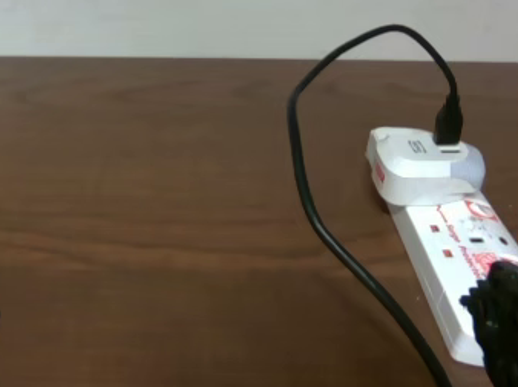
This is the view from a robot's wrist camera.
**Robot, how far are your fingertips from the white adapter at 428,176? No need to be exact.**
11 in.

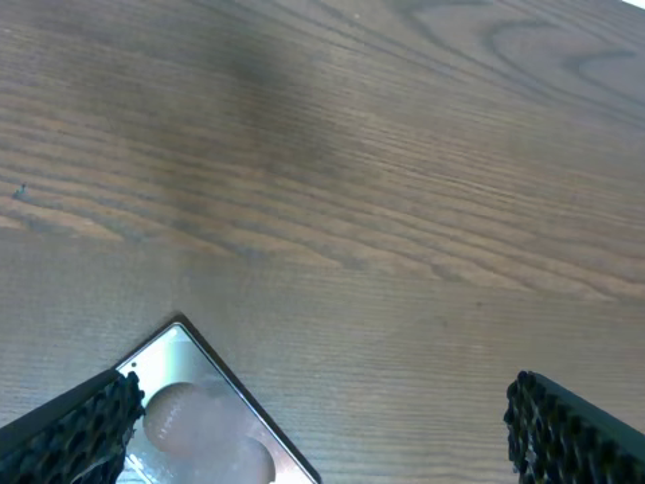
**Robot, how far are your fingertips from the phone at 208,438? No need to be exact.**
9 in.

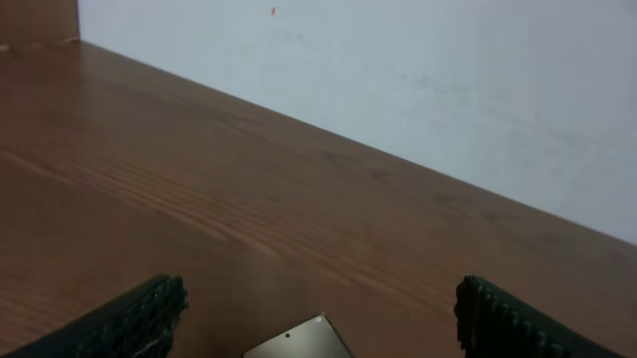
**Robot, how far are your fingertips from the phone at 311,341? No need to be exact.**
7 in.

